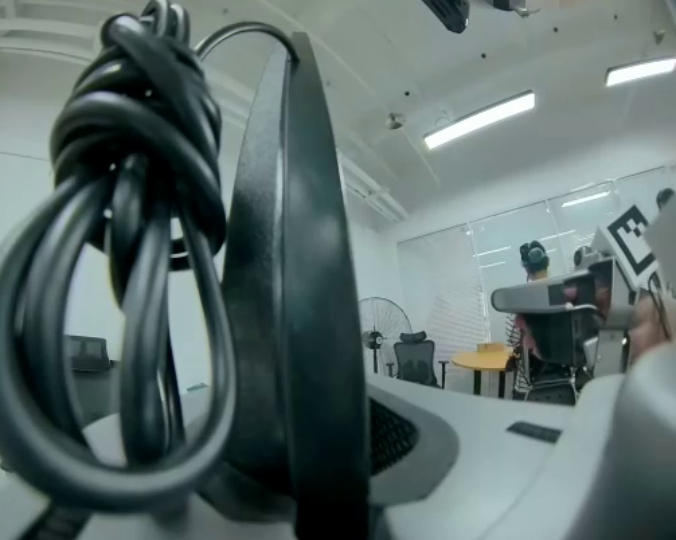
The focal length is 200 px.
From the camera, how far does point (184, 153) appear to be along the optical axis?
0.159 feet

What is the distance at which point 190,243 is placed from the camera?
0.180ft

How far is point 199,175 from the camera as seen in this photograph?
0.053m

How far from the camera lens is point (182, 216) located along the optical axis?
2.16 inches

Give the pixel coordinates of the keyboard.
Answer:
[305,327]
